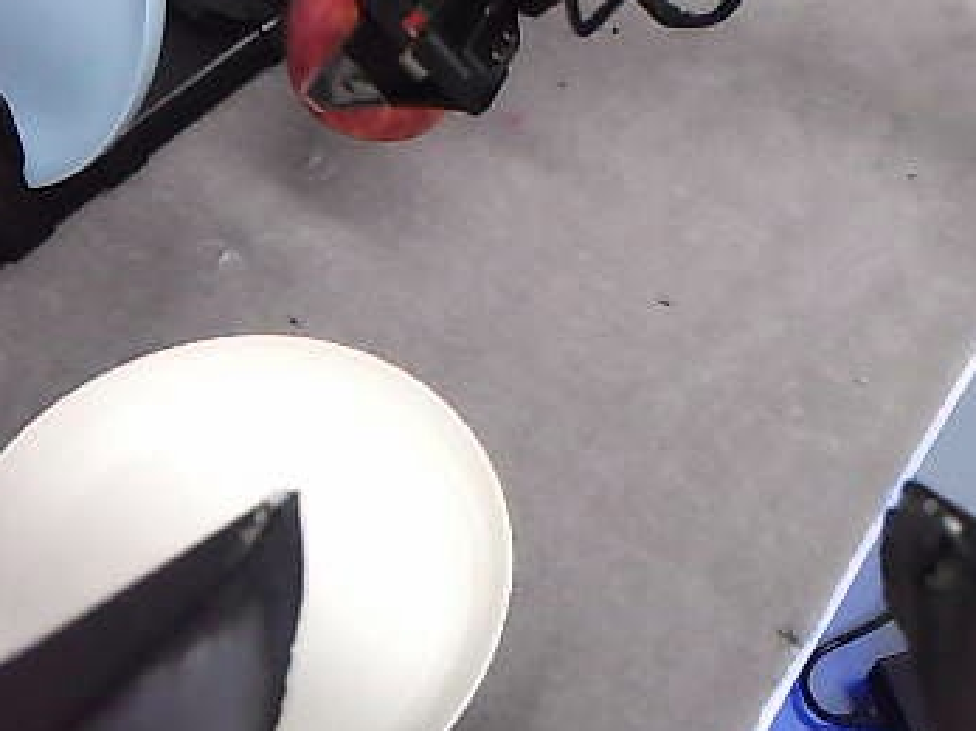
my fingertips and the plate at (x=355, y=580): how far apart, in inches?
Close to 14.6 in.
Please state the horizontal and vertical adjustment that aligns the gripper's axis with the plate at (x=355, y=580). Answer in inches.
It's 3.6 in left and 8.1 in down.
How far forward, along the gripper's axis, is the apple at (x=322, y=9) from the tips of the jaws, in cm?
37.0 cm.
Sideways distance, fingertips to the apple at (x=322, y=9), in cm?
Probably 10.4 cm left.
